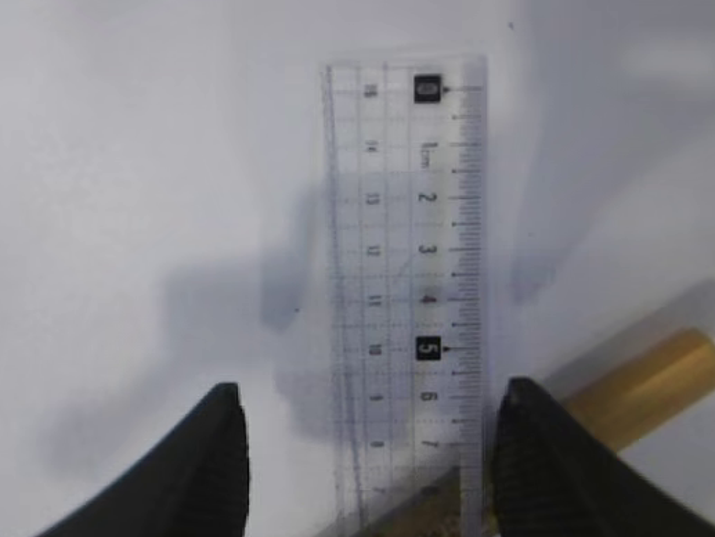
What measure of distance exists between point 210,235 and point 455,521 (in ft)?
0.257

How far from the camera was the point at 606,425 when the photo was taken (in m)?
0.140

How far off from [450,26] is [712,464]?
0.370 feet

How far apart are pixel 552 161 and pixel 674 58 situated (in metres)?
0.029

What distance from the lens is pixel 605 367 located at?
14.5 centimetres

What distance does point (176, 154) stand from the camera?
128mm

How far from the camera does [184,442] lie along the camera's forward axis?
0.316 feet

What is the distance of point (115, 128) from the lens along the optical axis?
126 mm

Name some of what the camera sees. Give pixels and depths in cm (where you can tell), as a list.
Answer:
- clear ruler (410,270)
- gold glue stick (652,386): 13.7 cm

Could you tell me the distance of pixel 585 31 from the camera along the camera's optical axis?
0.124m

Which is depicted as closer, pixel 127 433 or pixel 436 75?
pixel 436 75

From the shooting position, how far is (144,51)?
122mm

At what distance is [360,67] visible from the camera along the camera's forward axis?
12.4 cm

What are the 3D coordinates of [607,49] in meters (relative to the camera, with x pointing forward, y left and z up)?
(0.125, -0.047, 0.041)

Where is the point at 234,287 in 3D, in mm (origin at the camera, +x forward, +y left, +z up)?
(136, 25, -4)

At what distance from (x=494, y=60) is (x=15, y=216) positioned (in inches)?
3.72
